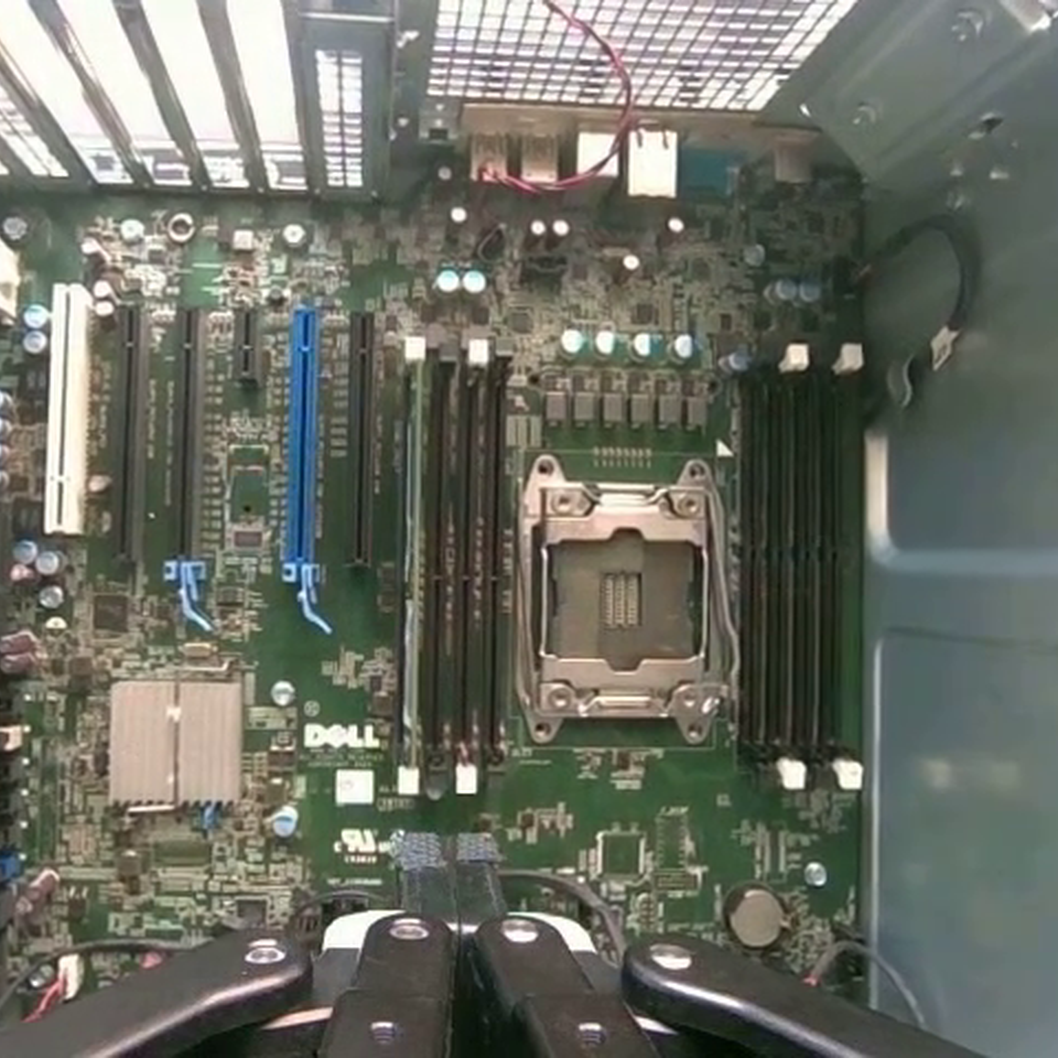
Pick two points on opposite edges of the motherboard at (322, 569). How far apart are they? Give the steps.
True size: about 26.5 cm
Opposite edges: (9, 569), (754, 569)
Size in pixels = 754 - 9 = 745 px
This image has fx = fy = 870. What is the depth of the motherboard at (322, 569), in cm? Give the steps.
Depth = focal length * true size / size in pixels = 870 * 26.5 / 745 = 30.9 cm
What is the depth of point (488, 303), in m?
0.32
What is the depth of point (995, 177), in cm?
25.7
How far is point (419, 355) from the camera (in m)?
0.30
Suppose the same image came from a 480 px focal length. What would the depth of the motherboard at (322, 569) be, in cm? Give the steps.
Depth = focal length * true size / size in pixels = 480 * 26.5 / 745 = 17.1 cm
